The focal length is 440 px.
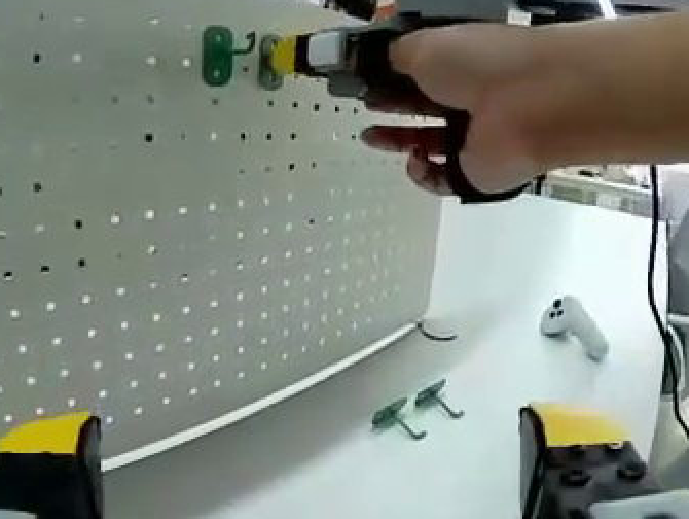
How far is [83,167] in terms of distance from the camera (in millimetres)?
228

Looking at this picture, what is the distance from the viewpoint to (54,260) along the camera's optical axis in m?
0.228

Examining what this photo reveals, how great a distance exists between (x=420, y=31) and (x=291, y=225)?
0.708 feet

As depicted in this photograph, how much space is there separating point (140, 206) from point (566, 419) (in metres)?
0.267

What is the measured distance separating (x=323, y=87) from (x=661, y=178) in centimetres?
558.9

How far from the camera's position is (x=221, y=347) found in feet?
1.157

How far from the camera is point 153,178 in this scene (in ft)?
0.876

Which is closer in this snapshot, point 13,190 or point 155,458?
point 13,190

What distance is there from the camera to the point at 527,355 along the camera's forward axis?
0.536 metres

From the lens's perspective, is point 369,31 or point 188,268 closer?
point 369,31

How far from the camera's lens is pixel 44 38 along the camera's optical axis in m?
0.181

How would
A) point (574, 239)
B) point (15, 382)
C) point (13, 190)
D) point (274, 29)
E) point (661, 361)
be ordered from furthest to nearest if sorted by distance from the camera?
point (574, 239) > point (661, 361) > point (274, 29) > point (15, 382) > point (13, 190)

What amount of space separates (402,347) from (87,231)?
410mm

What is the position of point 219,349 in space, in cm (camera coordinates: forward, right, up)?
(35.2, -10.4, -7.7)

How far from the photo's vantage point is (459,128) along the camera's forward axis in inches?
8.29

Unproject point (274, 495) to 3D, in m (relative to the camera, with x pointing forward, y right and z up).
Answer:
(0.304, -0.051, -0.187)

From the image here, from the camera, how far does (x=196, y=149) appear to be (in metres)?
0.285

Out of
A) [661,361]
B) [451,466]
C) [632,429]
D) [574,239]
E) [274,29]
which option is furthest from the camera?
[574,239]

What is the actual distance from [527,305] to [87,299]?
652 mm

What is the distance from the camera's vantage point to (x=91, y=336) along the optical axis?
261 mm

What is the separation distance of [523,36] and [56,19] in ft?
0.815

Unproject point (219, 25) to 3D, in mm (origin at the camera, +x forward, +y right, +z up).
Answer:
(266, -87, 164)

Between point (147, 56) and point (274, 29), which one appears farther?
point (274, 29)
